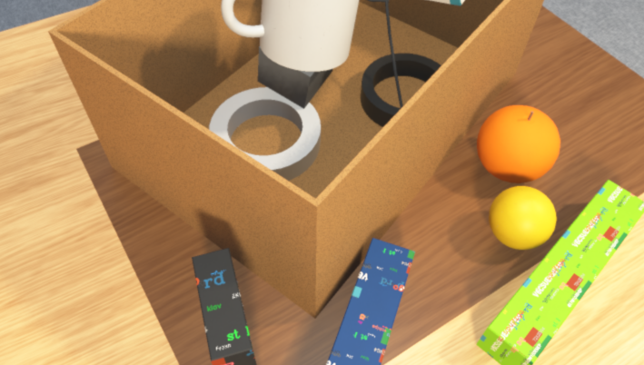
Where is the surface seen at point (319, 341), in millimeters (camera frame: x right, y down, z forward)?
(-2, 131, 457)

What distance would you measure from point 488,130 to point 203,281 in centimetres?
30.0

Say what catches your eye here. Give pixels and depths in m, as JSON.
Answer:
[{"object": "ball", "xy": [522, 218], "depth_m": 0.470}, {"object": "box", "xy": [561, 280], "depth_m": 0.450}]

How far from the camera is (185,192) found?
46.5 centimetres

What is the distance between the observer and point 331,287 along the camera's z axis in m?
0.457

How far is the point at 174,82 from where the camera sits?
56.3 cm

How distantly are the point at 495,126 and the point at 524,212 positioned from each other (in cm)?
9.2

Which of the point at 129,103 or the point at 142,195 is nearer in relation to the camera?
the point at 129,103

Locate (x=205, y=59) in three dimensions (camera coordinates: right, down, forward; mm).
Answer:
(-123, -130, 584)

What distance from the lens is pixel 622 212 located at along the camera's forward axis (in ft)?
1.606

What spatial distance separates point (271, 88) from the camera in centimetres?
57.6

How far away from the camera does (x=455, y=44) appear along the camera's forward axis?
2.196 ft

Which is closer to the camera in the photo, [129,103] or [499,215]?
[129,103]

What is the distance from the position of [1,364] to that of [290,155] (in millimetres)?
297

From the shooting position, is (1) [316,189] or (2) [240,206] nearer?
(2) [240,206]

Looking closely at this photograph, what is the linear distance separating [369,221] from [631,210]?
9.45 inches

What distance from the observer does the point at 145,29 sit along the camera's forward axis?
49.5 cm

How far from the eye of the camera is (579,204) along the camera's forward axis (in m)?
0.541
